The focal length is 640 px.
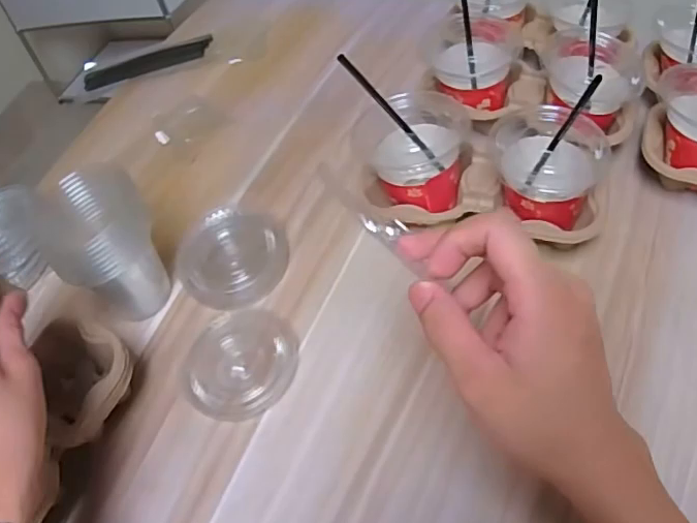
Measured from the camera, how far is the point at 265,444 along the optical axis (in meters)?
0.475

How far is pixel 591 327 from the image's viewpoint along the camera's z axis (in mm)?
276

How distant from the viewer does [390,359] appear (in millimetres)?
493

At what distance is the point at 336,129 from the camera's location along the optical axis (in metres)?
0.664

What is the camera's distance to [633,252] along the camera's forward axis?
512 millimetres

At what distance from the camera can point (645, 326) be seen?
1.543 feet

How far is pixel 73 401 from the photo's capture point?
52.7cm

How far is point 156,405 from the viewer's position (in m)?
0.512

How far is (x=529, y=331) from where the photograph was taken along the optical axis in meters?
0.269
